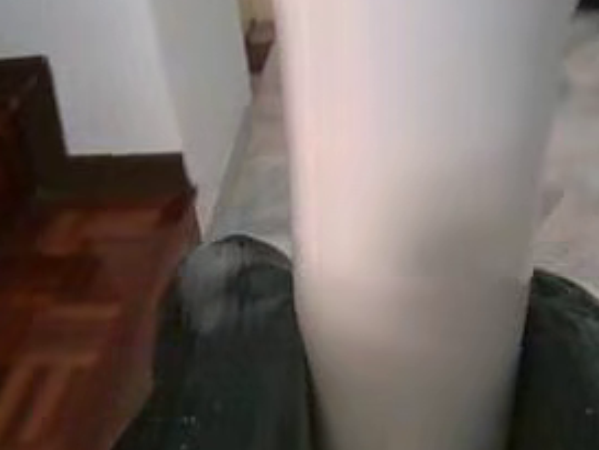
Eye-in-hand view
depth to the handle seen at (404, 264):
6.8 centimetres
depth to pixel (453, 290):
7.0 centimetres
depth to pixel (332, 93):
6.4 centimetres
depth to pixel (514, 325):
7.6 centimetres
depth to pixel (534, 165):
6.9 centimetres
